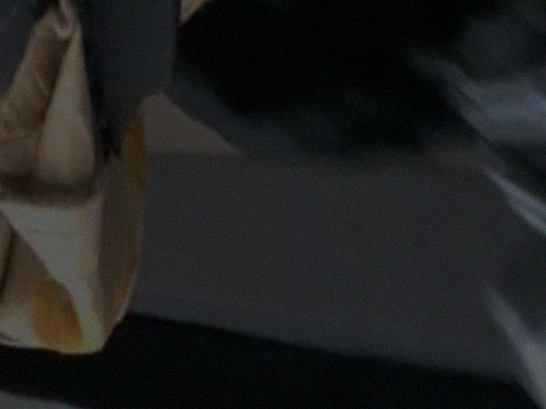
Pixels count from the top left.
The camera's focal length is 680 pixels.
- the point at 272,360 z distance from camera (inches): 34.2
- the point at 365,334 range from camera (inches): 32.1
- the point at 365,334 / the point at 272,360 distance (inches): 4.8
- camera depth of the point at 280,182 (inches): 37.0
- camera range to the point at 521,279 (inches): 10.9
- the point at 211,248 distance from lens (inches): 36.8
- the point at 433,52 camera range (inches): 12.7
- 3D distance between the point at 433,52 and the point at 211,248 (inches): 25.2
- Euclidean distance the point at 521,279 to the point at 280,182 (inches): 26.3
